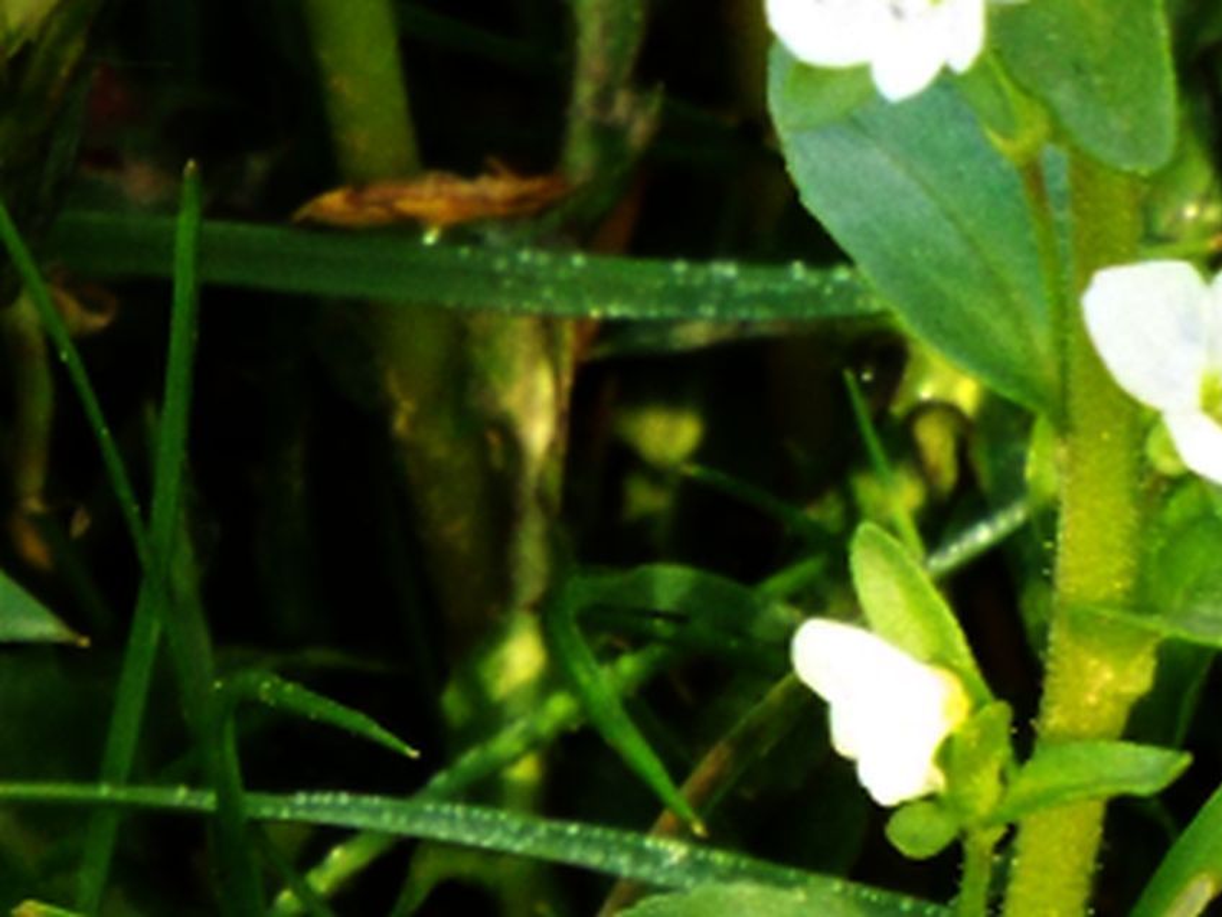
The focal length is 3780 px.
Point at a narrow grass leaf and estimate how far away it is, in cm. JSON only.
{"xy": [466, 274], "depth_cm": 11.5}
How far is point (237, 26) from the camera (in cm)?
13.2
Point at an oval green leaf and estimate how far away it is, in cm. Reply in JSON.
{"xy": [927, 221], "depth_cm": 9.6}
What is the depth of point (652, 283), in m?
0.12
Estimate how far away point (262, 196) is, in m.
0.12
